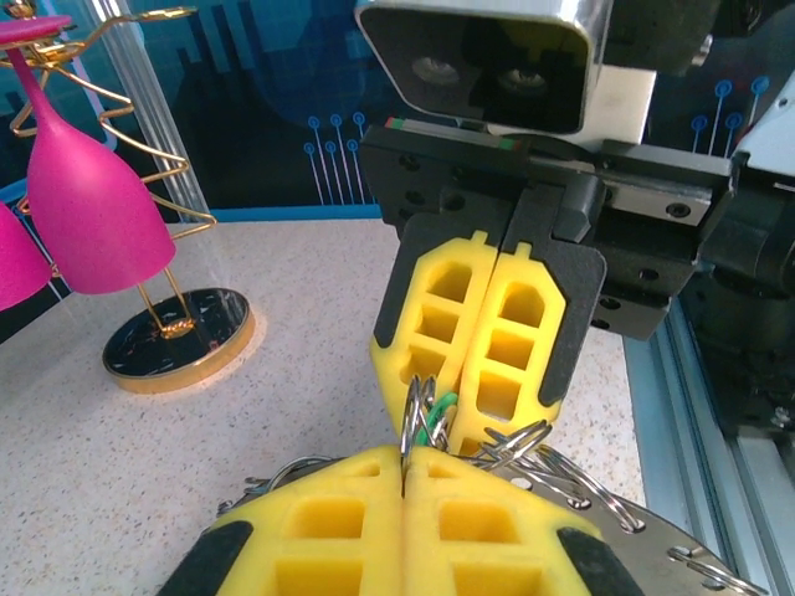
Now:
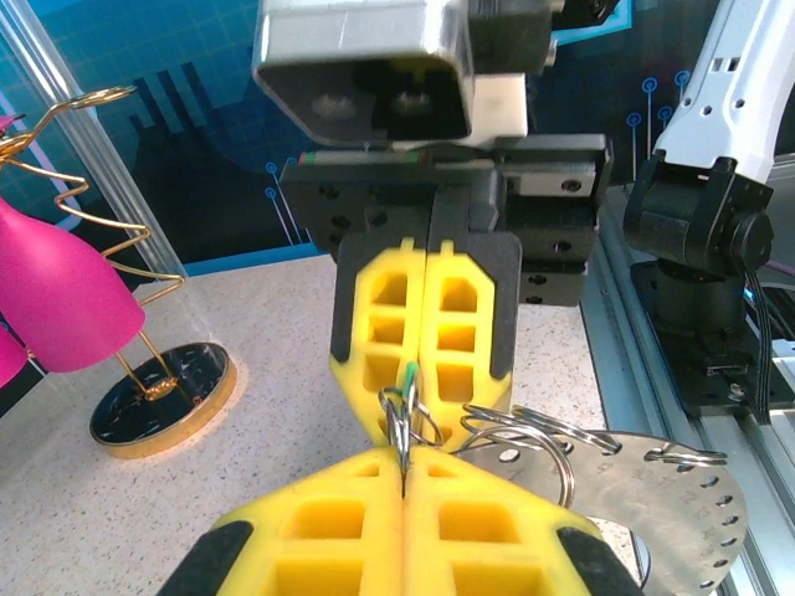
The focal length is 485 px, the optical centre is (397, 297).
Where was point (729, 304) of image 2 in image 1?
[785, 325]
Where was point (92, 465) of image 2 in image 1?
[101, 393]
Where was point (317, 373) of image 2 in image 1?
[338, 335]
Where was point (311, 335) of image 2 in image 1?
[334, 297]
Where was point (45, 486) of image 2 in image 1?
[52, 407]
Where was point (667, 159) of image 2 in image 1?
[750, 163]
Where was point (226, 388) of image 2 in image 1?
[243, 337]
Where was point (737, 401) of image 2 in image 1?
[780, 426]
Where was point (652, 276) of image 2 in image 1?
[701, 285]
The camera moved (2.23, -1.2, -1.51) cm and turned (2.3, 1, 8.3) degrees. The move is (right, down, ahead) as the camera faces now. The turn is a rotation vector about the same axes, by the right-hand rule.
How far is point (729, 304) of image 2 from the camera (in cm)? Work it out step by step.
In image 1: (785, 325)
Lens distortion: small
Corrected for the turn = (785, 325) rotated by (-2.3, -1, -8.3) degrees = (773, 289)
Parallax in x = 773 - 729 = 44 px
Pixels from centre = 773 - 397 = 376 px
Depth = (focal length · move right - pixels from centre · move ahead) / parallax = (485 · 2.23 - 376 · (-1.51)) / 44 = (1081.55 - (-567.76)) / 44 = 1649.31 / 44 = 37.5 cm
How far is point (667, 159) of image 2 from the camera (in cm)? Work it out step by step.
In image 1: (750, 163)
Lens distortion: small
Corrected for the turn = (750, 163) rotated by (-2.3, -1, -8.3) degrees = (712, 138)
Parallax in x = 712 - 667 = 45 px
Pixels from centre = 712 - 397 = 315 px
Depth = (focal length · move right - pixels from centre · move ahead) / parallax = (485 · 2.23 - 315 · (-1.51)) / 45 = (1081.55 - (-475.65)) / 45 = 1557.2 / 45 = 34.6 cm
